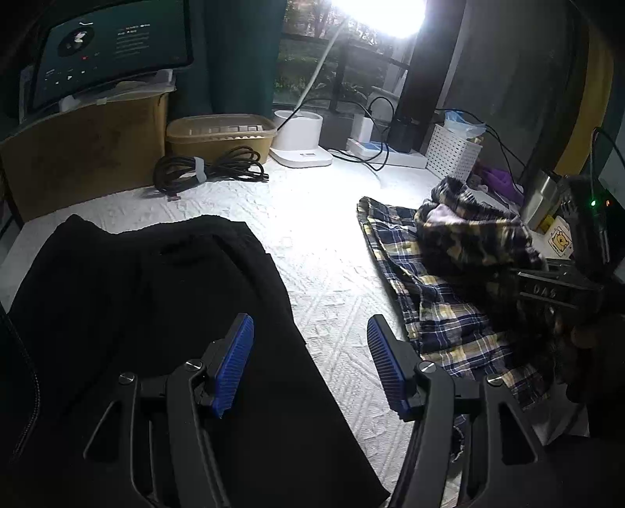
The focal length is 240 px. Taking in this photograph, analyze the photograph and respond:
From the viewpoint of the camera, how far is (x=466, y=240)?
18.4 centimetres

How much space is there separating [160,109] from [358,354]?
31.4cm

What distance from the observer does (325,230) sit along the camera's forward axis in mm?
256

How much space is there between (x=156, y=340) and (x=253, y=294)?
0.075 metres

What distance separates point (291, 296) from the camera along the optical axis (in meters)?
0.188

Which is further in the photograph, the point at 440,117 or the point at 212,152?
the point at 440,117

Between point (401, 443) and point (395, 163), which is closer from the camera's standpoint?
point (401, 443)

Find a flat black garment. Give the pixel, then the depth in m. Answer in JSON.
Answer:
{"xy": [156, 331], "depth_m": 0.126}

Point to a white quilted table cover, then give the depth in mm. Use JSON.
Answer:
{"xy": [312, 235], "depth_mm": 245}

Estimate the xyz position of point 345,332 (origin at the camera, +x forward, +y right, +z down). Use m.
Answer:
(0.174, 0.026, 0.056)

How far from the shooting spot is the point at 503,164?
47.5 cm

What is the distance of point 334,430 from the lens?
11.3 cm

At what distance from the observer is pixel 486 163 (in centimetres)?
51.5

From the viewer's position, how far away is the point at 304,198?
0.959 ft

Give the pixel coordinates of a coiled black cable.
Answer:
(207, 170)

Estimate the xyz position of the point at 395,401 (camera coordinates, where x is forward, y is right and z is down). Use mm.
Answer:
(69, 29, 50)

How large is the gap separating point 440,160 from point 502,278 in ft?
1.304

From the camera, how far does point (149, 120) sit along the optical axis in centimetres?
19.1

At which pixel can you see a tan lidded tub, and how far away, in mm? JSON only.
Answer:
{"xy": [220, 135], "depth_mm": 268}

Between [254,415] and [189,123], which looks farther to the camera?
[189,123]

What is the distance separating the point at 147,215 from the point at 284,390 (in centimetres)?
22.2
